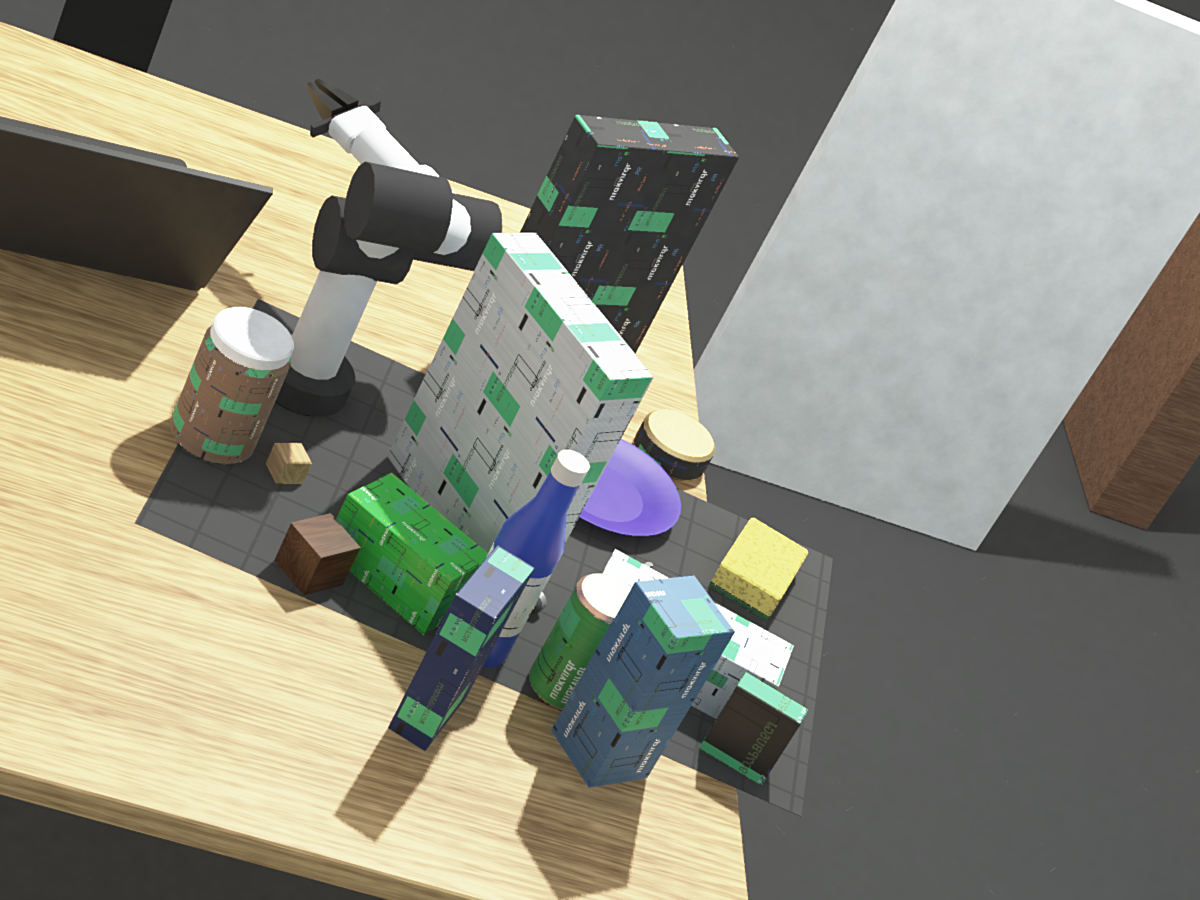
(1) Report the longest visible dimension of the jar.
Solution: 0.5 feet
(2) How wide must the gripper open to fit around the can seen at 676,444?
Solution: 0.3 feet
(3) need width of the jar
Solution: 0.3 feet
(4) What would you say the width of the box seen at 753,728 is?
Solution: 0.2 feet
